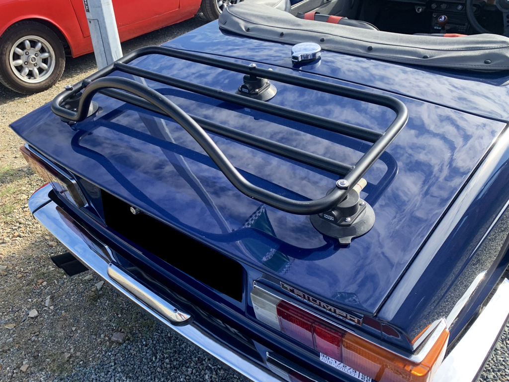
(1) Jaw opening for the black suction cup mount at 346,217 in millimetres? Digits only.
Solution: 110
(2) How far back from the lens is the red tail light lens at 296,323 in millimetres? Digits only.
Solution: 1181
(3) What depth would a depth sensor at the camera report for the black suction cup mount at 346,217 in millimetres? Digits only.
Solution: 1152
